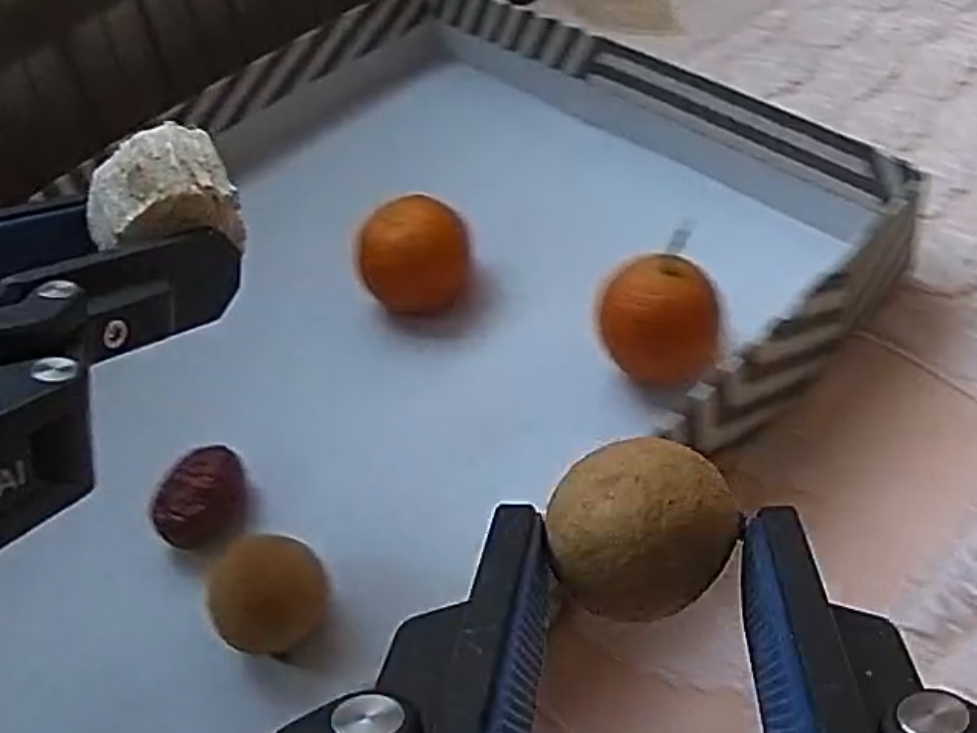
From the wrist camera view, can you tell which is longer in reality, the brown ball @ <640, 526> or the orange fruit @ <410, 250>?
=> The orange fruit
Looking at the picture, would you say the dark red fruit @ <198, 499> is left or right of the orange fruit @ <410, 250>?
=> Left
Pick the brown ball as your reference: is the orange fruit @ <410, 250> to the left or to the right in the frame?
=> Left
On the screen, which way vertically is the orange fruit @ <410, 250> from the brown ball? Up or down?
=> Up
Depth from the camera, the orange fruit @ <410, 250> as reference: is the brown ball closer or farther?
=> Closer
